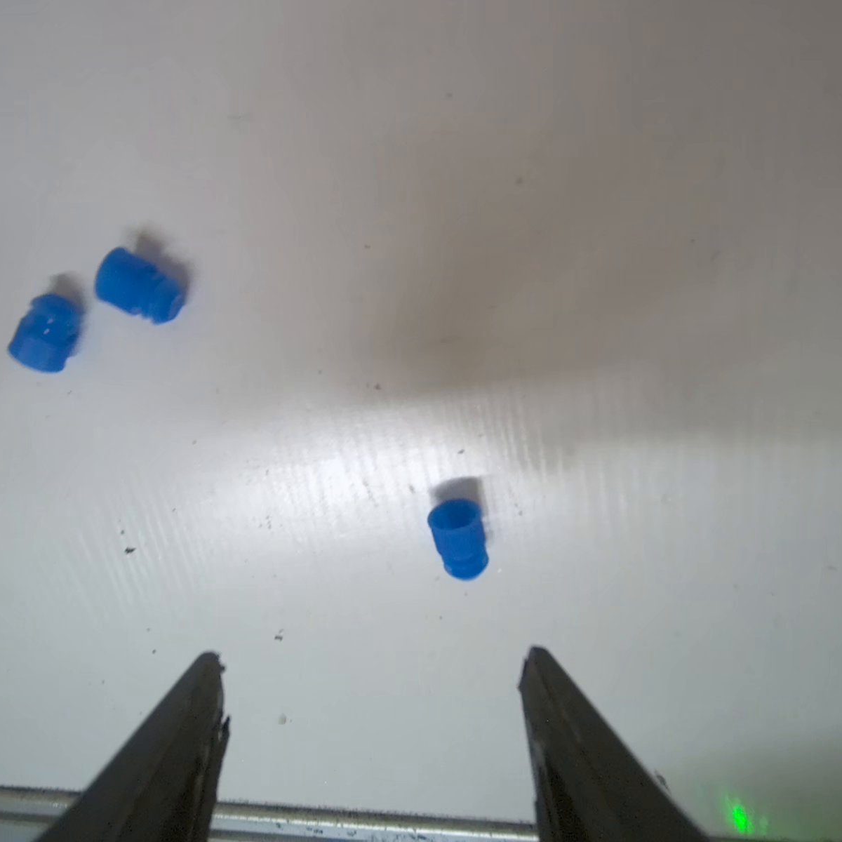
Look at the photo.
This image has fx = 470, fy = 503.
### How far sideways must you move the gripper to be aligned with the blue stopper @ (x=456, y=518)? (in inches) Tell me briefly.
Best guess: 1.1 inches right.

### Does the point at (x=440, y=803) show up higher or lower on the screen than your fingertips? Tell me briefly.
The point at (x=440, y=803) is lower in the image.

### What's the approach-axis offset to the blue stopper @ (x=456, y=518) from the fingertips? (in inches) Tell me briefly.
Looks like 2.1 inches.

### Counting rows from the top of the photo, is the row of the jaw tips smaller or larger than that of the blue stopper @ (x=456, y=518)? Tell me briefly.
The row number is larger for the jaw tips.

